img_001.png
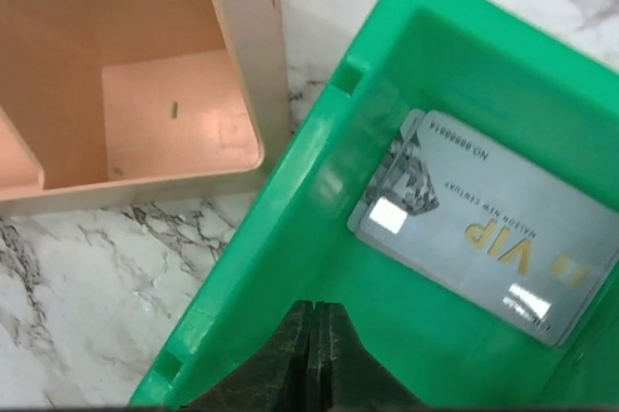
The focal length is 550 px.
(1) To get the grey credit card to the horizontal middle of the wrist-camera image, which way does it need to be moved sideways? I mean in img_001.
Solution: Left
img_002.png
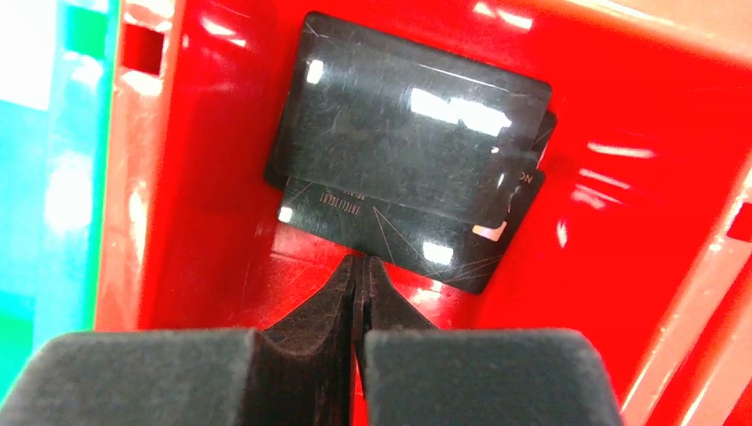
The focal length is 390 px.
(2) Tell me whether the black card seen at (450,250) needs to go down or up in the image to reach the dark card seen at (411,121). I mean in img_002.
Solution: Up
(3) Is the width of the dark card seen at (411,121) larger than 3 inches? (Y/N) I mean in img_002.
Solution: N
